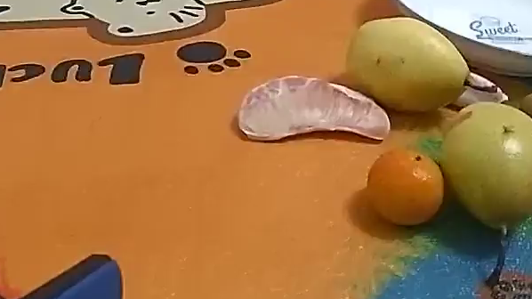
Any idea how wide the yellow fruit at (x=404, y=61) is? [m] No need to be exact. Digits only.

0.08

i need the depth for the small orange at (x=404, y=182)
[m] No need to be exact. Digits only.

0.35

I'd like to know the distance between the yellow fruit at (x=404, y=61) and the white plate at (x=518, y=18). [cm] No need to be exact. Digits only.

21

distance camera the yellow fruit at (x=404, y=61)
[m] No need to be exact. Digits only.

0.42

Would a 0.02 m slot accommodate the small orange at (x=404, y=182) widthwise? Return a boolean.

false

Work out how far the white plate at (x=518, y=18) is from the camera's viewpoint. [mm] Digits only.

587

